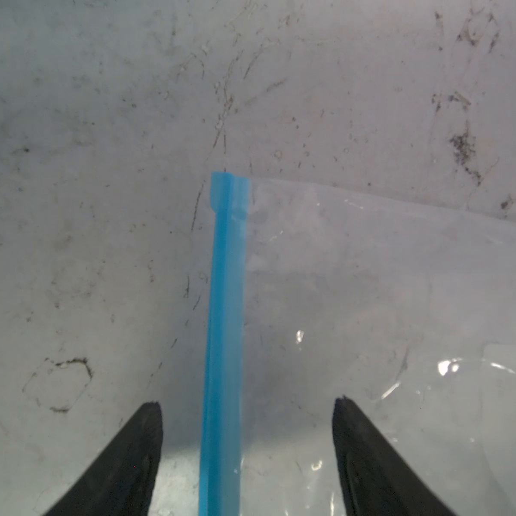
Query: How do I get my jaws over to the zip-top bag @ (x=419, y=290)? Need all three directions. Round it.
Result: To get to the zip-top bag @ (x=419, y=290): 0.08 metres to the right, 0.01 metres up and 0.05 metres forward.
